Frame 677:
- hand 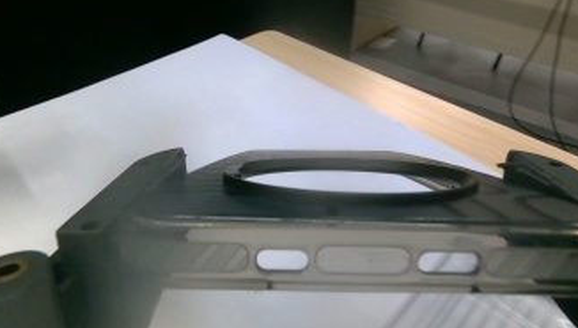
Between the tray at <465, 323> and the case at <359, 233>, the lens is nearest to the case.
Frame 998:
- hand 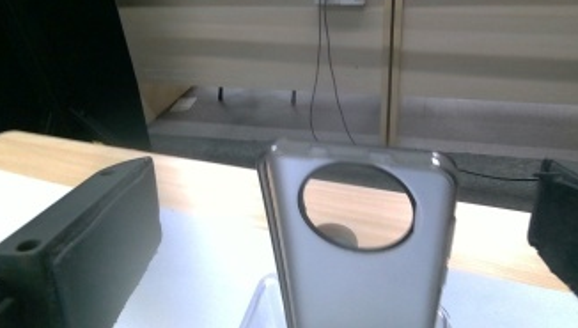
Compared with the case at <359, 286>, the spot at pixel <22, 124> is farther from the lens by 134 cm.
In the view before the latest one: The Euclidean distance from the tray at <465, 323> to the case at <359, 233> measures 25 cm.
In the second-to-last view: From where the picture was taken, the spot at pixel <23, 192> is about 42 cm away.
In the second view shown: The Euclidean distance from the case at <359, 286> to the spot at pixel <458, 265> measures 17 cm.
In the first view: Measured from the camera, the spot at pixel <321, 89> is 51 cm away.
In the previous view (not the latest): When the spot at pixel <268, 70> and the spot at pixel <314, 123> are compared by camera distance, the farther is the spot at pixel <268, 70>.
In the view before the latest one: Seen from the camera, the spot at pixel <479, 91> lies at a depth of 170 cm.
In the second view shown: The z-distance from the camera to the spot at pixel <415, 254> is 17 cm.
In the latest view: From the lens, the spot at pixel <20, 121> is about 152 cm away.
